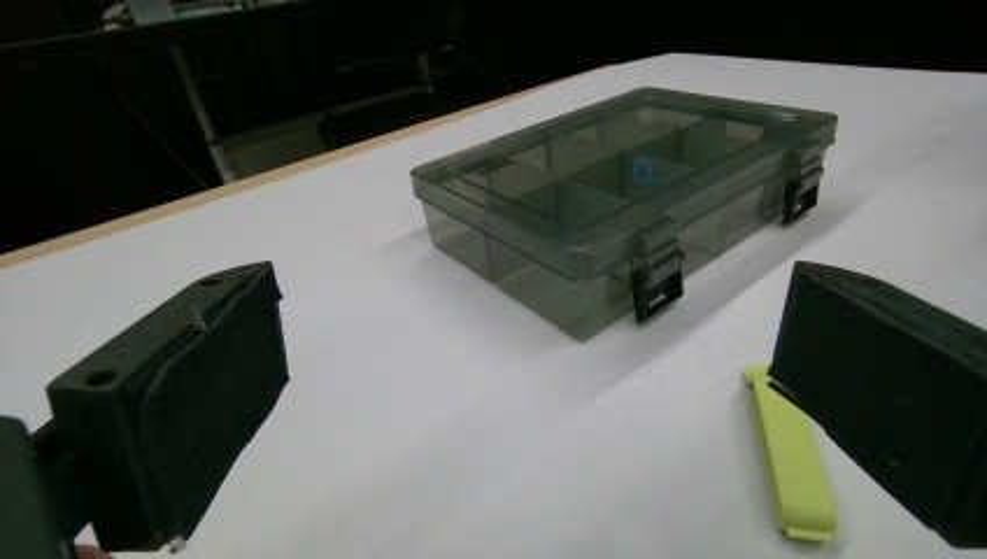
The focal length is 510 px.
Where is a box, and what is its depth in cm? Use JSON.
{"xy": [604, 227], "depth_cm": 20.0}
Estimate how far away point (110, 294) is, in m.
0.29
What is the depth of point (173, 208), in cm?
45.0
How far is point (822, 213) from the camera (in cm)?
28.0
